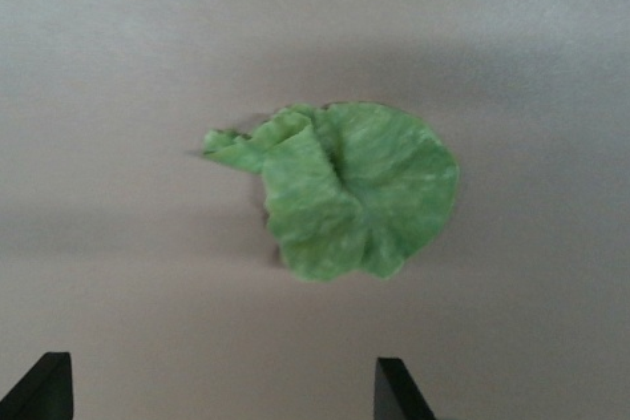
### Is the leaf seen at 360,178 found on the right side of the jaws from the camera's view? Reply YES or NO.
YES

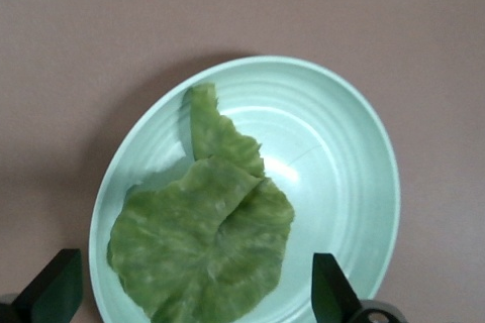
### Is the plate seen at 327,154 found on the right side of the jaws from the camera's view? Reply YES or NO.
YES

